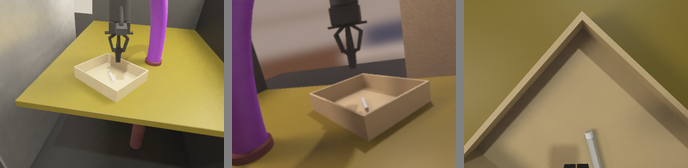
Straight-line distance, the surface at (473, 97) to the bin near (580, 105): 13.4cm.
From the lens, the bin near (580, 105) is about 24.9cm away.
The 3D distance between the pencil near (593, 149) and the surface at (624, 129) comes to 4.6cm.
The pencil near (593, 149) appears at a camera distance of 24.6cm.
